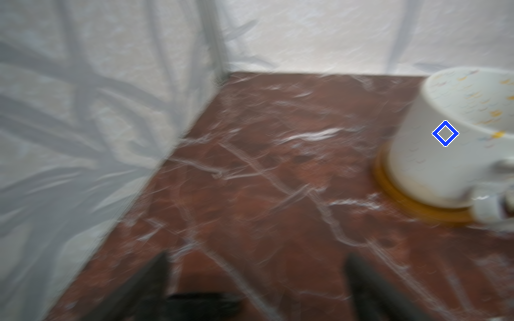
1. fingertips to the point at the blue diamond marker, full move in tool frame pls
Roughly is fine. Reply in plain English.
The end effector reaches the point at the blue diamond marker with its fingertips after moving 140 millimetres right, 45 millimetres up and 63 millimetres forward.
